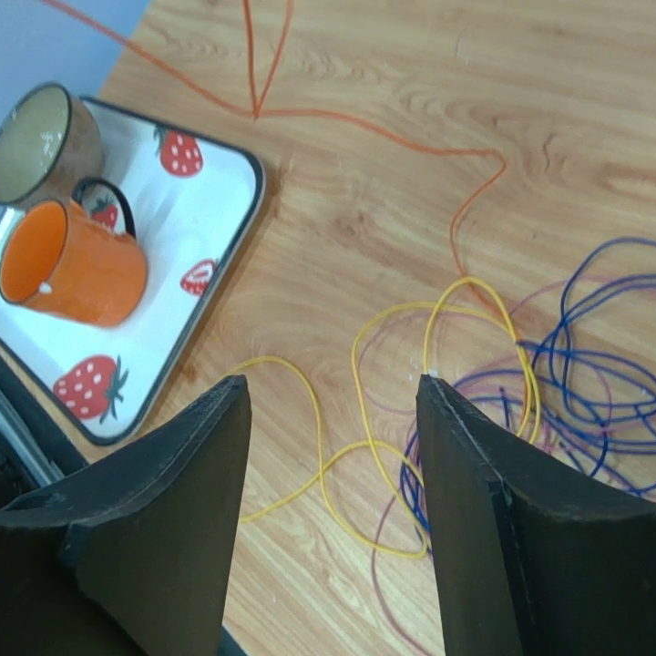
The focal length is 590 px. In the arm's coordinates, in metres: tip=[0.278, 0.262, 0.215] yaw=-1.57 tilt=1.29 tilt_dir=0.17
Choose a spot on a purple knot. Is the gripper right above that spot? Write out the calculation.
Purple knot: at (609, 421)
Going straight down, the gripper lands at: (522, 475)
Error right in the picture ≈ 0.047 m
Error up in the picture ≈ 0.024 m
Picture right, in the arm's axes = (cos(yaw), sin(yaw)) = (cos(-1.57), sin(-1.57)) = (0.001, -1.000)
Picture up, in the arm's axes = (-sin(yaw), cos(yaw)) = (1.000, 0.001)
Move = error right · picture right + error up · picture up = 0.047 · (0.001, -1.000) + 0.024 · (1.000, 0.001) = (0.024, -0.047) m
Target = tip + move = (0.278, 0.262) + (0.024, -0.047) = (0.302, 0.215) m
Length of the move = √(0.024² + (-0.047)²) = 0.053 m
Lined up (within 0.02 m)? 0.053 ≥ 0.02, so no
